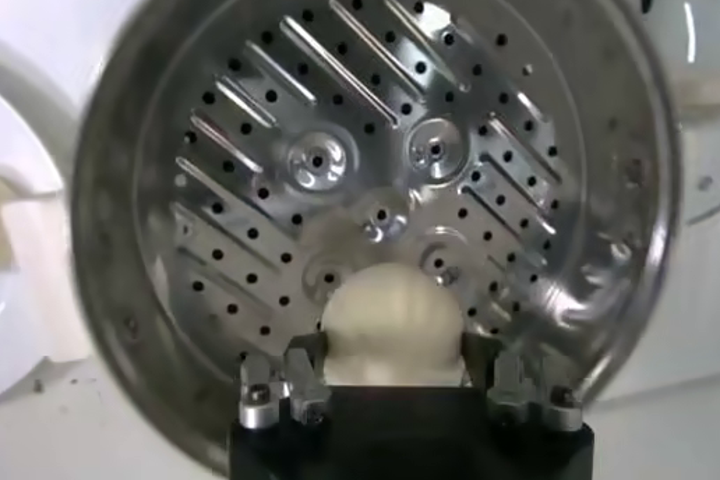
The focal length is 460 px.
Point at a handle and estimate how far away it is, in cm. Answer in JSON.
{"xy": [35, 218], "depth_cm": 19.8}
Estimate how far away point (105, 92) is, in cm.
17.9
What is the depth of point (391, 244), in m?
0.281
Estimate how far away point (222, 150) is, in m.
0.250
